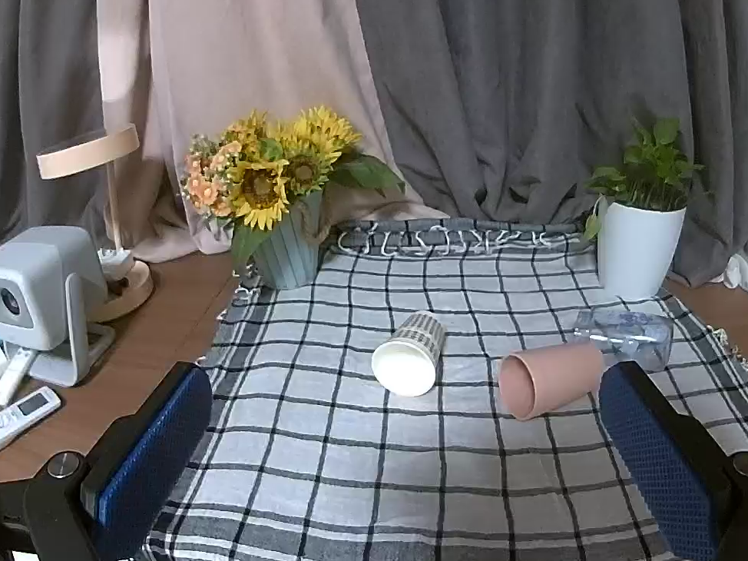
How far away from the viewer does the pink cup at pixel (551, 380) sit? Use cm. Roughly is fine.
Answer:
I'd say 45 cm.
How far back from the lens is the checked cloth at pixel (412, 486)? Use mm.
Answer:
Roughly 397 mm.
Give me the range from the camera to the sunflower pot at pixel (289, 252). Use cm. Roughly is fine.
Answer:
Roughly 71 cm from the viewpoint.
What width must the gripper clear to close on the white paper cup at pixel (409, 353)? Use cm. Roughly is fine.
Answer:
It measures about 7 cm.
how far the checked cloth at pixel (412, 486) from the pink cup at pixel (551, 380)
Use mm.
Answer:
Straight line: 174 mm.
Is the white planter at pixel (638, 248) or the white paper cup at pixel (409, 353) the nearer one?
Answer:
the white paper cup
